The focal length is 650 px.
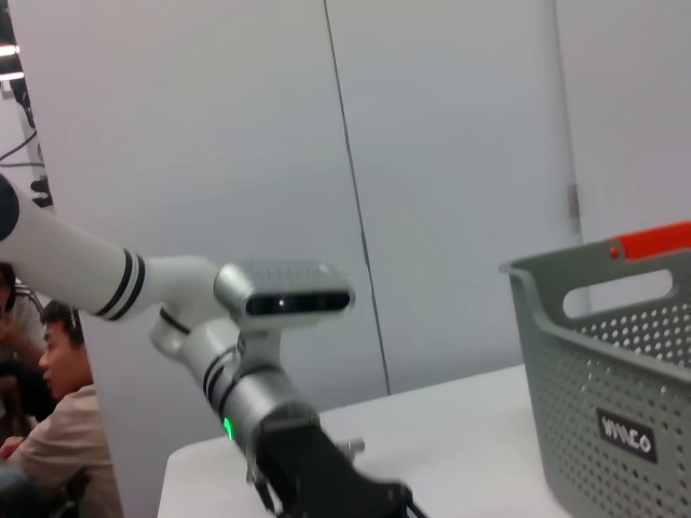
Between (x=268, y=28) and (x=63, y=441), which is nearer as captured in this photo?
(x=268, y=28)

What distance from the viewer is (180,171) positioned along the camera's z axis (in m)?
0.871

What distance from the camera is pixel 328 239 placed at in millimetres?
901

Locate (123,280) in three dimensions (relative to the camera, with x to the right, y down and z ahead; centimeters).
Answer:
(-19.4, 1.5, 55.8)

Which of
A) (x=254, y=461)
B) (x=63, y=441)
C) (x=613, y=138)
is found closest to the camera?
(x=254, y=461)

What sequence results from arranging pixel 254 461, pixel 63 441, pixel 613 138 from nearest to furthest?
pixel 254 461 → pixel 613 138 → pixel 63 441

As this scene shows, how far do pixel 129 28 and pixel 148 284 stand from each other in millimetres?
427

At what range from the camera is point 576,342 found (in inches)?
17.14

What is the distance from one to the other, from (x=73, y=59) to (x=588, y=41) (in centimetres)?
64.9

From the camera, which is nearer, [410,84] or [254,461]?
[254,461]

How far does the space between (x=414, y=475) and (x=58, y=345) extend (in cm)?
94.3

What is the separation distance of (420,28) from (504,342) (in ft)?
1.477

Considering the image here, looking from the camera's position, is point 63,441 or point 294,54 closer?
point 294,54

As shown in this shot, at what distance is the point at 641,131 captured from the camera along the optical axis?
0.766 m

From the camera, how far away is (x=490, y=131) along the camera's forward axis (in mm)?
899

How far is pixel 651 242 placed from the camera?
1.971 feet

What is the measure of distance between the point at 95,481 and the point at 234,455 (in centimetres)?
70.2

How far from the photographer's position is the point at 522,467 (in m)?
0.607

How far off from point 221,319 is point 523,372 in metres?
0.434

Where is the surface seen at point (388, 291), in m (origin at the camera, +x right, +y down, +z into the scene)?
(0.051, 0.042, 0.919)

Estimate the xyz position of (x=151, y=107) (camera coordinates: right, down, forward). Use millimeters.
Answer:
(-260, -201, 857)

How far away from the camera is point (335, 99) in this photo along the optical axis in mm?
877

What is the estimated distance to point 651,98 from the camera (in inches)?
29.29
